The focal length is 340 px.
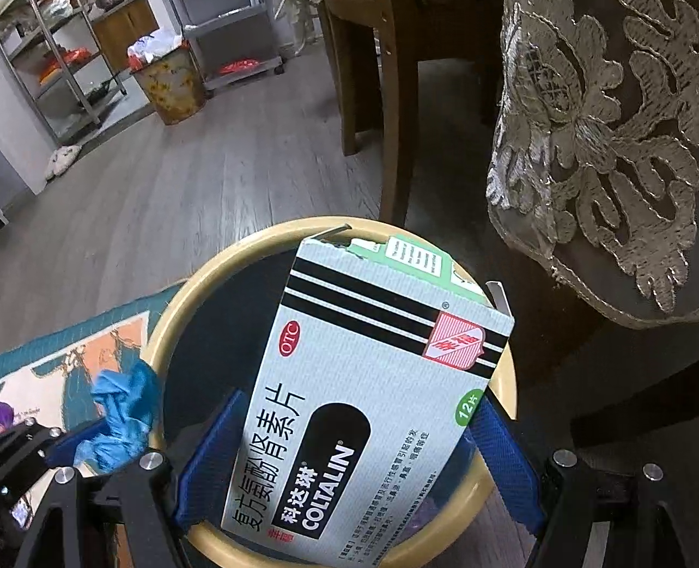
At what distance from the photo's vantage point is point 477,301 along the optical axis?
94 millimetres

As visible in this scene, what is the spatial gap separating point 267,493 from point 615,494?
0.111 metres

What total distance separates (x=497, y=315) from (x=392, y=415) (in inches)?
1.72

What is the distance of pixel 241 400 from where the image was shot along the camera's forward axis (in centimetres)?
10.2

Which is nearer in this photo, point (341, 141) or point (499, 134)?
point (499, 134)

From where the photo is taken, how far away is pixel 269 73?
113.8cm

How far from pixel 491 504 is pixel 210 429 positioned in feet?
1.331

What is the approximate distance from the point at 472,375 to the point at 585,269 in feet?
0.298

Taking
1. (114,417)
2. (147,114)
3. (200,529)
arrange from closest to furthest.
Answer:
1. (114,417)
2. (200,529)
3. (147,114)

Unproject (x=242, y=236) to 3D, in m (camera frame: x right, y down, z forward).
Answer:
(-0.214, -0.098, 0.643)

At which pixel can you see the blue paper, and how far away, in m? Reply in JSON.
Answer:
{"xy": [123, 414], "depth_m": 0.127}

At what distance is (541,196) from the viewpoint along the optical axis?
0.471 feet

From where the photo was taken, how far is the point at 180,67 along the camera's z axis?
0.907 m

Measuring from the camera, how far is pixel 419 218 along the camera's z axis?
59.2 centimetres

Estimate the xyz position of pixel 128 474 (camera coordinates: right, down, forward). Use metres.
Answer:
(-0.055, 0.046, 0.059)

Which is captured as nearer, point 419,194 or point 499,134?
point 499,134

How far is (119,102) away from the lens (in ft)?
5.465

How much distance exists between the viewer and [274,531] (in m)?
0.103
